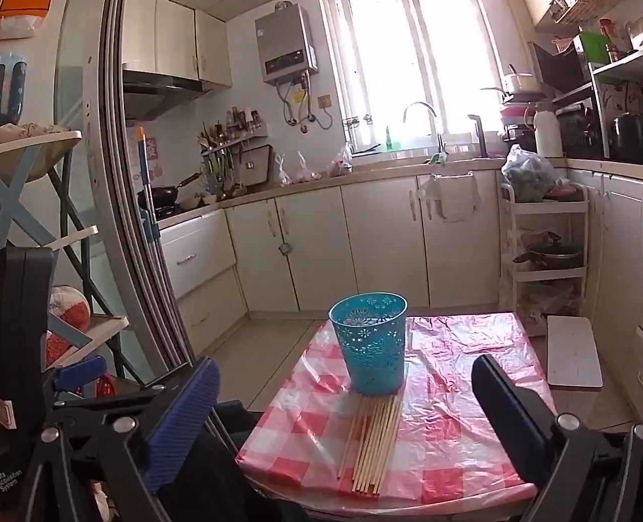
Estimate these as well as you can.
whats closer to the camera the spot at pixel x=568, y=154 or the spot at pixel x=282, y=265 The spot at pixel x=568, y=154
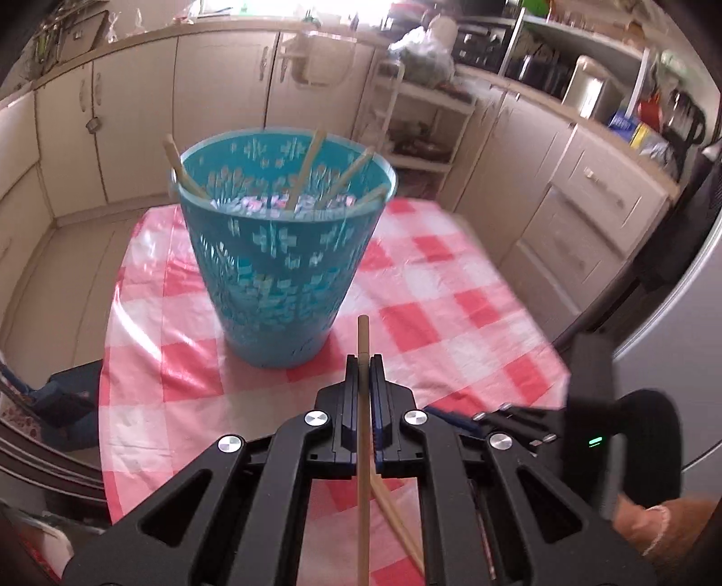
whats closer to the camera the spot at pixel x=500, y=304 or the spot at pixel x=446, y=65 The spot at pixel x=500, y=304
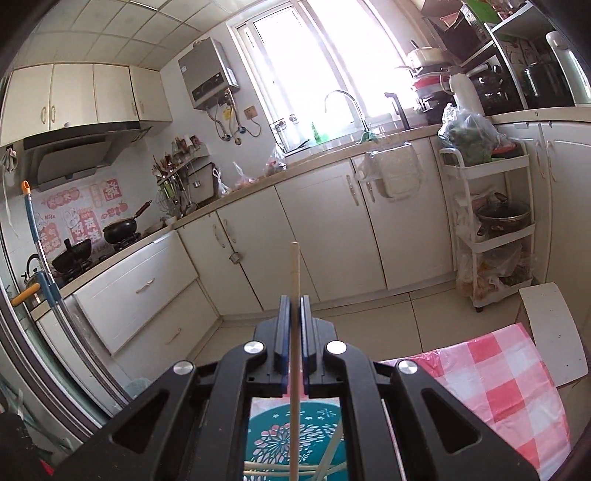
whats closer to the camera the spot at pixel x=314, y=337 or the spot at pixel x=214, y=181 The spot at pixel x=314, y=337
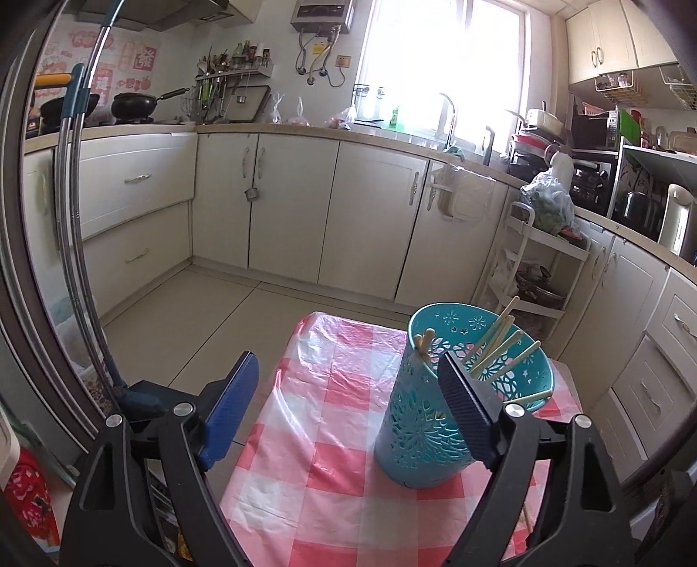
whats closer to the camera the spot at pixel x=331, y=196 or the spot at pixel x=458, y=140 The spot at pixel x=331, y=196
